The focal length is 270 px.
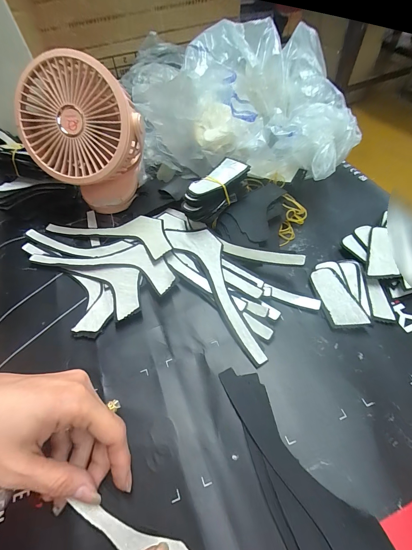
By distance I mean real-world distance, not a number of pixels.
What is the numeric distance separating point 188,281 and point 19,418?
7.15 inches

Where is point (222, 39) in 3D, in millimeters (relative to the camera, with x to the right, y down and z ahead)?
(17, -254, 292)

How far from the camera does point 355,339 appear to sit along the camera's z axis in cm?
25.3

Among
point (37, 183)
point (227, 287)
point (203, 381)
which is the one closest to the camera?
point (203, 381)

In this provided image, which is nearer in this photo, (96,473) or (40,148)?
(96,473)

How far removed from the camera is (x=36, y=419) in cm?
16.8

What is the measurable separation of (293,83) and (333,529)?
42.7 cm

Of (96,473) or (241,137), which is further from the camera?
(241,137)

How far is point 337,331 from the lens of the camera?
0.845 ft

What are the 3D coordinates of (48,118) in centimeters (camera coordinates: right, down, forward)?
(-17.2, -17.0, 29.4)

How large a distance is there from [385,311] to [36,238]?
1.365 ft

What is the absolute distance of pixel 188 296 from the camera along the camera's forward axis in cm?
29.8

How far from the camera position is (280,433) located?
21.3 centimetres

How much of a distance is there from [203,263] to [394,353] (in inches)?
7.97

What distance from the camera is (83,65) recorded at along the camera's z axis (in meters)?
0.292

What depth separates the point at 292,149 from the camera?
0.324 meters

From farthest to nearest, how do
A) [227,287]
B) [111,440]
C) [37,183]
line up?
[37,183] → [227,287] → [111,440]

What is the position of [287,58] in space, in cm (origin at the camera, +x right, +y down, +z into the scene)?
(9.6, -25.4, 31.8)

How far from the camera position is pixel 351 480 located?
19.4 cm

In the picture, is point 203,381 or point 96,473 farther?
point 203,381

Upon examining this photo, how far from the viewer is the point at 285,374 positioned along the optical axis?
24.0 centimetres

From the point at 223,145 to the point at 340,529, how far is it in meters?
0.373

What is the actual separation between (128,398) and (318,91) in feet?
1.277
